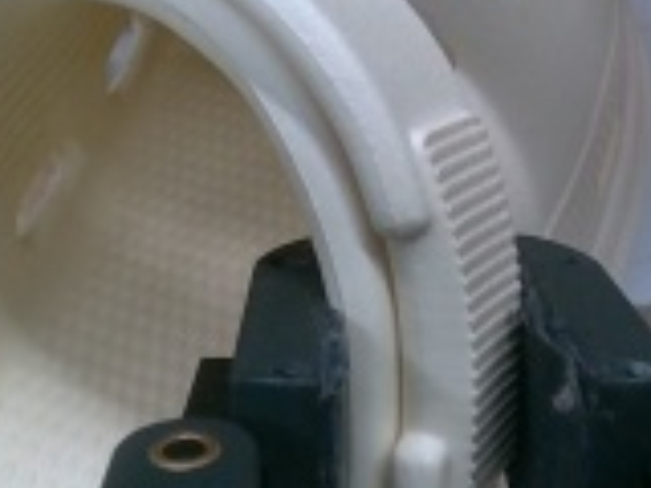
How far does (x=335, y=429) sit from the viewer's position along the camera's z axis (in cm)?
7.8

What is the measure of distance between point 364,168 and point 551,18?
67 mm

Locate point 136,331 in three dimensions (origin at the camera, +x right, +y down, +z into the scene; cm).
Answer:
(-3.8, 1.8, 17.9)

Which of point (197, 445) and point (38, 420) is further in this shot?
point (38, 420)

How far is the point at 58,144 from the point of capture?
0.167 meters

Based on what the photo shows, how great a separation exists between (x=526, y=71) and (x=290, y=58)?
0.180ft

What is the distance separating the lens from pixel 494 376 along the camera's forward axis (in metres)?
0.087

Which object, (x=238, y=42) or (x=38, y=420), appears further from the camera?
(x=38, y=420)

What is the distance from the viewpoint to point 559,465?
0.258 feet

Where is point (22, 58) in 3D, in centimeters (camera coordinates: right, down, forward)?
(-4.7, -2.8, 13.8)

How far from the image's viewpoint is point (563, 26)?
0.135 metres

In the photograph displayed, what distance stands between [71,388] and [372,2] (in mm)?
113

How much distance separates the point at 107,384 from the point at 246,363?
10.5cm

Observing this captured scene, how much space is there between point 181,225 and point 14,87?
0.165 feet

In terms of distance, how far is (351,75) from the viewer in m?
0.081

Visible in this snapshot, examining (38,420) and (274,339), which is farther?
(38,420)

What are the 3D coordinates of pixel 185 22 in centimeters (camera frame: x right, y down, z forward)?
(-1.4, -2.2, 8.8)

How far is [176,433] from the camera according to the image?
73 mm

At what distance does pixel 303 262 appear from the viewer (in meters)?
0.099

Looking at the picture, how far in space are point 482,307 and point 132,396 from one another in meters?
0.105

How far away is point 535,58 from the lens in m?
0.132
